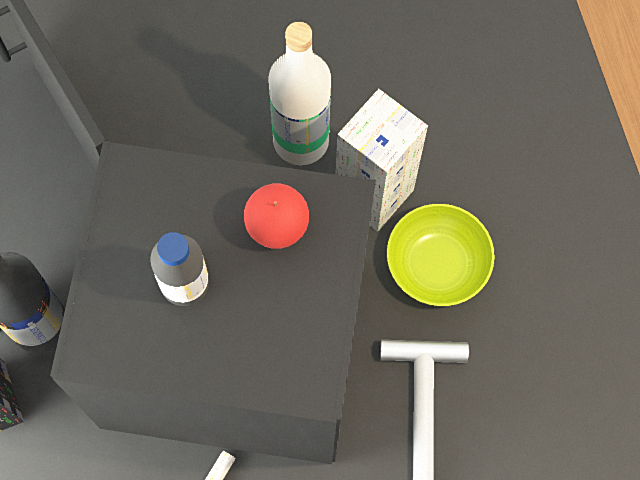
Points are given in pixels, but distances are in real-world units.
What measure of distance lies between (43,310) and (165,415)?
0.685ft

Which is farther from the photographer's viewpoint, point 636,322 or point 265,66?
point 265,66

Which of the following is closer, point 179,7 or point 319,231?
point 319,231

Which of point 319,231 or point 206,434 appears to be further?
point 206,434

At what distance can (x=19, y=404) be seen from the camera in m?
1.548

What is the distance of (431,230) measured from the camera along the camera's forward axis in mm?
1617

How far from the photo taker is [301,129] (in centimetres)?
154.0

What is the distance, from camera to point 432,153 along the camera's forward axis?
166.1 centimetres

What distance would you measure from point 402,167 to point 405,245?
0.160m

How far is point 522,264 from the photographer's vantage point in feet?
5.286

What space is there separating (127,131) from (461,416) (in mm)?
588

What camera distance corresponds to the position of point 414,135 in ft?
4.708

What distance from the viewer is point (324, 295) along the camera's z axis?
1290 millimetres

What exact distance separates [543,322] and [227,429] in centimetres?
45.2

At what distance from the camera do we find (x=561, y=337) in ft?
5.184

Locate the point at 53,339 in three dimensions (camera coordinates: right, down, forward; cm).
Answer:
(-33.6, 12.5, 154.3)

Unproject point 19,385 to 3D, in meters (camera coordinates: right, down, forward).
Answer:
(-0.381, 0.185, 1.556)
